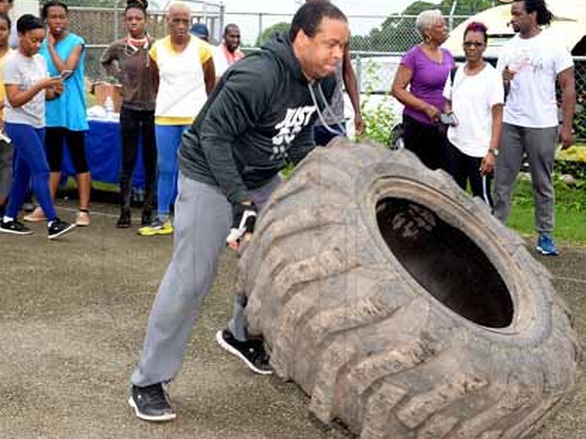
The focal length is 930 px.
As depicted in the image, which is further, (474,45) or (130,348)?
(474,45)

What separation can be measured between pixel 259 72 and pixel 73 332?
87.8 inches

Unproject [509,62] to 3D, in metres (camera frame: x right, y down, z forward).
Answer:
(1.77, -1.29, 7.60)

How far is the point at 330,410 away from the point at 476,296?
1.47 m

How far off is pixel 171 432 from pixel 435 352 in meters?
1.38

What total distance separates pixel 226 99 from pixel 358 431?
4.75 feet

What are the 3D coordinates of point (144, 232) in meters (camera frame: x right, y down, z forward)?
(-1.29, 0.12, 8.11)

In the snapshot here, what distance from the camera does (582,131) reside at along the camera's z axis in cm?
1084

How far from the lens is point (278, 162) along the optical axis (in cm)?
420

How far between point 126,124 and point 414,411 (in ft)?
19.2

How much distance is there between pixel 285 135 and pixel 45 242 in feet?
13.6

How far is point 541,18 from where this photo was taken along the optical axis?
7.50 metres

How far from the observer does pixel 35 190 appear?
7993 mm

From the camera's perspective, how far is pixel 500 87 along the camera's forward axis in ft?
24.2

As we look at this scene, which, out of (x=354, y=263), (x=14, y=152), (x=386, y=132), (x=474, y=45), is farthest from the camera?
(x=386, y=132)

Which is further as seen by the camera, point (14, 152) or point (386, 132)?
point (386, 132)

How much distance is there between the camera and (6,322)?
5446 millimetres

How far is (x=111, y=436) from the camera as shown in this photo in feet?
12.7

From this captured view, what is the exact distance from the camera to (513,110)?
24.9 ft

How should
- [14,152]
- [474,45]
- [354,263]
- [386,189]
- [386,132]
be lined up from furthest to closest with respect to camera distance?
[386,132] > [14,152] > [474,45] > [386,189] > [354,263]

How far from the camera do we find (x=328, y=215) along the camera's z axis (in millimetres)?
3363

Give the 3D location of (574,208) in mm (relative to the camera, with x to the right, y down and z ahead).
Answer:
(3045, -115, 10043)

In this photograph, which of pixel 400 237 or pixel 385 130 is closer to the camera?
pixel 400 237
